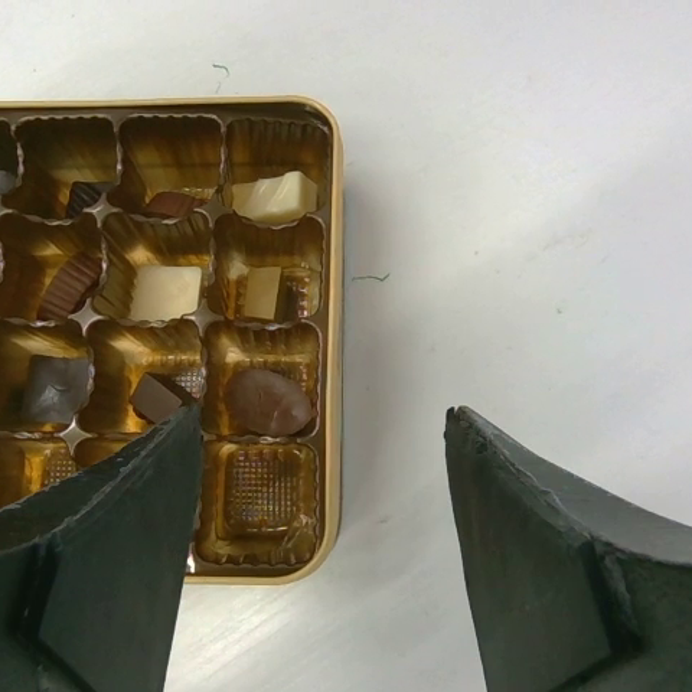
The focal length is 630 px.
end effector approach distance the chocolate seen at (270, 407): 6 centimeters
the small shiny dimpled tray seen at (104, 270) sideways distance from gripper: left: 8 centimeters
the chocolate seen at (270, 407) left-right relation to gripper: left
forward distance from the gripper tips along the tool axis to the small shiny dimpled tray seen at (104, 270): 9 centimeters
